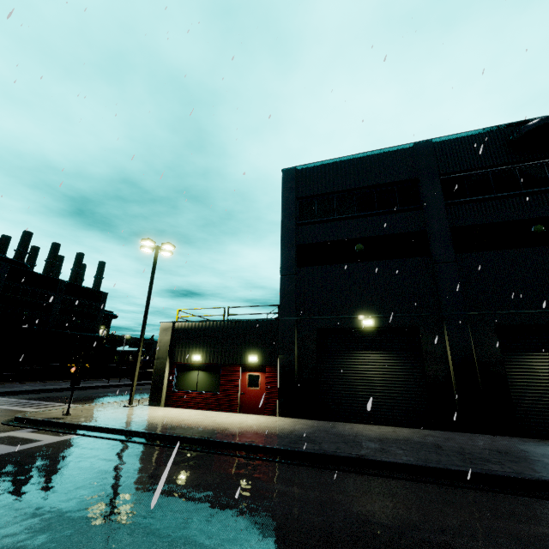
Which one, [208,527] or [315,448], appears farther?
[315,448]

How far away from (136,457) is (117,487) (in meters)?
2.15

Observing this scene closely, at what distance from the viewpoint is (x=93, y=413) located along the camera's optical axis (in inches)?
531

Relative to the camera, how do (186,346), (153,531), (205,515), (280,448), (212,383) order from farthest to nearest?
(186,346)
(212,383)
(280,448)
(205,515)
(153,531)

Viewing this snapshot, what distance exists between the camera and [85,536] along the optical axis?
439 cm

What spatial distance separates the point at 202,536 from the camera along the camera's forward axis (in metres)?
4.47

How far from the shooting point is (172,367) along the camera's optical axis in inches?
655

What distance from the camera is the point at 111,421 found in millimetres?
11648

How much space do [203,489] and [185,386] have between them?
10.7 metres

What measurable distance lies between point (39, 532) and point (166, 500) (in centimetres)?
204

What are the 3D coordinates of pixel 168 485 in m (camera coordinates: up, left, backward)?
(-4.86, 2.44, -6.33)

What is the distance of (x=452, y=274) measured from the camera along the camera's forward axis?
13219mm

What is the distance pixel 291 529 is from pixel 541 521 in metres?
4.81

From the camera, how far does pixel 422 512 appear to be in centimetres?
540

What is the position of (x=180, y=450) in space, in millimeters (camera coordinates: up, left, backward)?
(-5689, 3032, -8859)

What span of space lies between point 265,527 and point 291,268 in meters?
12.2

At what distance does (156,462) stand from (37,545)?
378 centimetres

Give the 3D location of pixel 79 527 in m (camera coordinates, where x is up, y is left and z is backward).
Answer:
(-4.27, 3.30, -4.64)

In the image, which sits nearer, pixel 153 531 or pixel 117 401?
pixel 153 531

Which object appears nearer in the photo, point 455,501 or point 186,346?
point 455,501

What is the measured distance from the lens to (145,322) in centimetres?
1716

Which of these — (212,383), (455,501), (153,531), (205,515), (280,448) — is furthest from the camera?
(212,383)

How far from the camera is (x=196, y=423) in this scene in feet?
38.5
